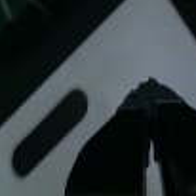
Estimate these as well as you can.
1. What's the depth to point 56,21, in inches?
approx. 12.1 inches
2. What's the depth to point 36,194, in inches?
approx. 11.3 inches
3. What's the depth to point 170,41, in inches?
approx. 10.5 inches
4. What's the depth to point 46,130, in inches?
approx. 11.6 inches
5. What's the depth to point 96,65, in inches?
approx. 11.3 inches
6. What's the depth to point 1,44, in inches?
approx. 11.6 inches
